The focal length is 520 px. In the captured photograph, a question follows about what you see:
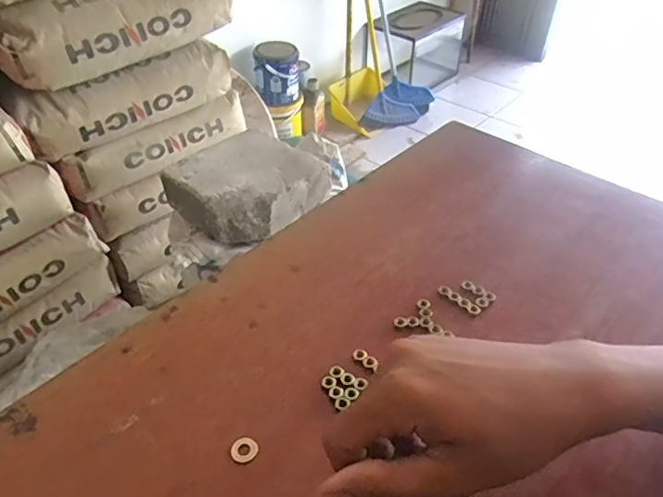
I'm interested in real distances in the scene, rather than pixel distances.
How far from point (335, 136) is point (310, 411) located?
5.668 ft

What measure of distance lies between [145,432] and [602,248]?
42.7 centimetres

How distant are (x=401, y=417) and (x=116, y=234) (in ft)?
3.16

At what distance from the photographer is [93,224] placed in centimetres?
103.7

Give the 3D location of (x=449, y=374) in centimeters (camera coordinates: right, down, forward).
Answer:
(5.5, 5.9, 24.5)

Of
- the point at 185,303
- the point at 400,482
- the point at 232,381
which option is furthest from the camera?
the point at 185,303

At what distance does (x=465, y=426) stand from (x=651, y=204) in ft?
1.42

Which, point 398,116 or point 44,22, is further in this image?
point 398,116

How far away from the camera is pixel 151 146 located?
101.9 cm

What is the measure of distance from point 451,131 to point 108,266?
78.7 cm

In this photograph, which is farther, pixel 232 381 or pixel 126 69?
pixel 126 69

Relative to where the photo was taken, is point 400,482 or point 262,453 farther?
point 262,453

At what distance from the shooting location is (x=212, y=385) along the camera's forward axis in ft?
1.26

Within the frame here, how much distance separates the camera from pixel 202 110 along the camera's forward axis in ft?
3.55

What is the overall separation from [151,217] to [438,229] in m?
0.76

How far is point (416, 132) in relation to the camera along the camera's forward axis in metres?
2.06

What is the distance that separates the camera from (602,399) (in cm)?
24.3

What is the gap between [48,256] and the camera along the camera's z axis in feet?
3.12

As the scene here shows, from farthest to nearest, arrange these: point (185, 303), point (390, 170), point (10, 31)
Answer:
1. point (10, 31)
2. point (390, 170)
3. point (185, 303)

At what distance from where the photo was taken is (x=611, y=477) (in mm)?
328

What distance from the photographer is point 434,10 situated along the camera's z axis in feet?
7.67

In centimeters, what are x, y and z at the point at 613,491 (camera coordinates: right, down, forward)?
(17.5, 15.1, 32.4)

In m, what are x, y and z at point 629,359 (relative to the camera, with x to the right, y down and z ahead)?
(0.149, 0.056, 0.262)
